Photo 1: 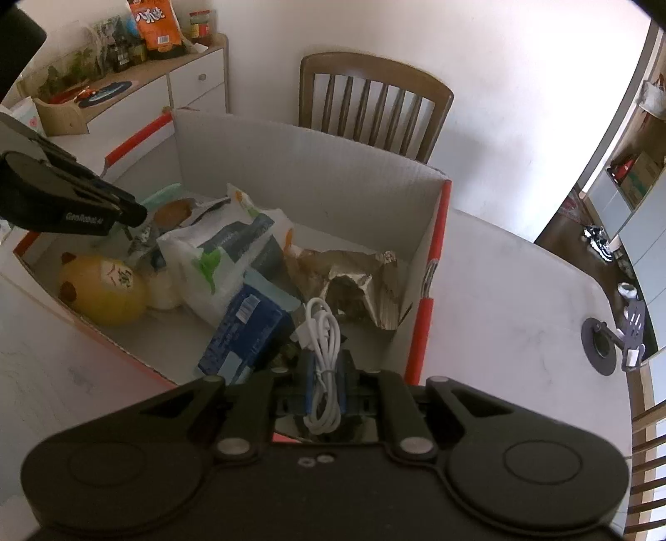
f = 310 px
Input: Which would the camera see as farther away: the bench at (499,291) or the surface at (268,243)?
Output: the bench at (499,291)
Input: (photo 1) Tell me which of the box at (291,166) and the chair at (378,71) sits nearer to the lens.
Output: the box
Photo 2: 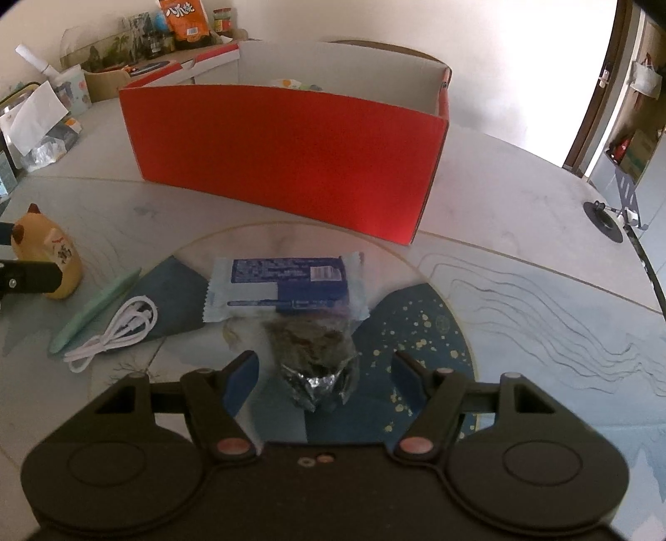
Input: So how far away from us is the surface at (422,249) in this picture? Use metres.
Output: 0.233 m
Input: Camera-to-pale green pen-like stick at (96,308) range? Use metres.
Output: 0.172 m
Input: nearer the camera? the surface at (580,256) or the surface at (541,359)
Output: the surface at (541,359)
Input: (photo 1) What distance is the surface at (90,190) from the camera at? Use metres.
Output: 0.126 m
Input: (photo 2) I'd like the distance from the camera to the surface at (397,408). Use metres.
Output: 0.158 m
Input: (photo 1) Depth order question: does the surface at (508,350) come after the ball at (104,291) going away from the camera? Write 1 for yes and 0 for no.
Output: 1
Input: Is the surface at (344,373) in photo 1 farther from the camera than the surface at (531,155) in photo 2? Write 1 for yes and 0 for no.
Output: 0
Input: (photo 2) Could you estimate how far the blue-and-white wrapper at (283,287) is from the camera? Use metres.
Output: 0.186 m
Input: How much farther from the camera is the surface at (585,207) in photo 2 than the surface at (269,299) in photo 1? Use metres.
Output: 0.113 m
